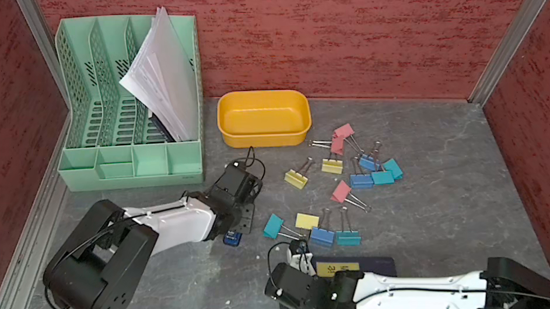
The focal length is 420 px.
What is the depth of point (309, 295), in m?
0.654
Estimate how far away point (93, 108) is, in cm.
120.5
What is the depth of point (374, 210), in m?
1.006
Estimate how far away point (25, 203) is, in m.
1.037
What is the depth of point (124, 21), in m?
1.029
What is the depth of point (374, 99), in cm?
124.7
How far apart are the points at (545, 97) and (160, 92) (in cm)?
89.4
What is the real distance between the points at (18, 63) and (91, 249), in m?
0.653
